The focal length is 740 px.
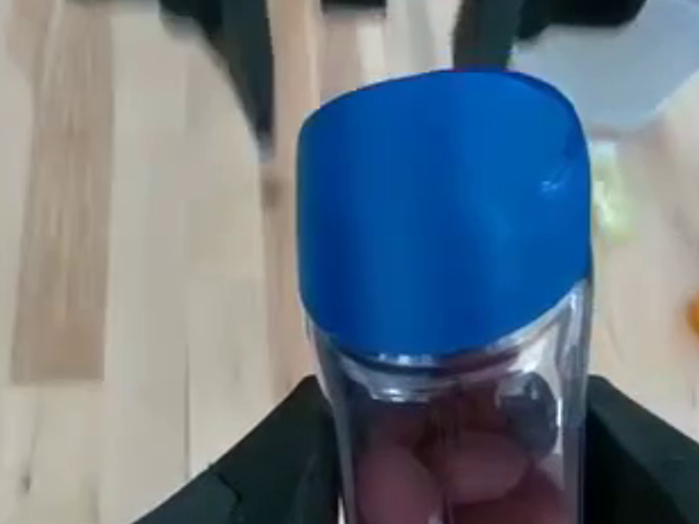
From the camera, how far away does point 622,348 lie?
0.46 m

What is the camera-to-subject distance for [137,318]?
0.40m

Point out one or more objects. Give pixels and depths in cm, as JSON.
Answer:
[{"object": "blue-capped bottle", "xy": [450, 327], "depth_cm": 7.9}]

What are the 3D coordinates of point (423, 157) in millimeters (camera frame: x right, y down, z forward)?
(8, -11, 80)

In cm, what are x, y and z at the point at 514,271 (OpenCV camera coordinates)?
(1.8, 0.1, 7.8)

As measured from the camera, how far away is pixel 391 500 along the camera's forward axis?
0.280 ft

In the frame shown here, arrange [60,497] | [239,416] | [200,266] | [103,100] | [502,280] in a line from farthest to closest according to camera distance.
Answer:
1. [103,100]
2. [200,266]
3. [239,416]
4. [60,497]
5. [502,280]

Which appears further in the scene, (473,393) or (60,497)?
(60,497)

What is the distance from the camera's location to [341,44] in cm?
51.9

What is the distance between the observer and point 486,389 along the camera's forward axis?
0.08 metres

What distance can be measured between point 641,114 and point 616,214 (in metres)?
0.08

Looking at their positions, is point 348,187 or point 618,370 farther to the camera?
point 618,370

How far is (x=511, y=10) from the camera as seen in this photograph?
0.609 ft

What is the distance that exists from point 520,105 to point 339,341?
33 mm

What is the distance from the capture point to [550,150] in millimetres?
81

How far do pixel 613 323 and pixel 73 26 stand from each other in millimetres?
393

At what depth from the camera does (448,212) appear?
79mm

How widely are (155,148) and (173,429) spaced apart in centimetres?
17.2
